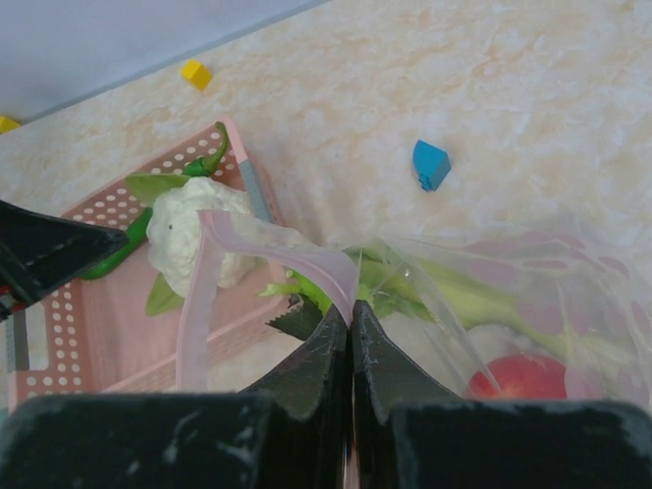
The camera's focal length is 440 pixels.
**Question:** Quick one: depth of the pale leek stalk?
**Answer:** 370 mm.

**Question:** Is the blue block small enough across to fit a 60 mm opening? Yes or no?
**Answer:** Yes.

**Question:** how far apart the blue block located at (430, 164) and the pale leek stalk located at (471, 295)
**Answer:** 125 mm.

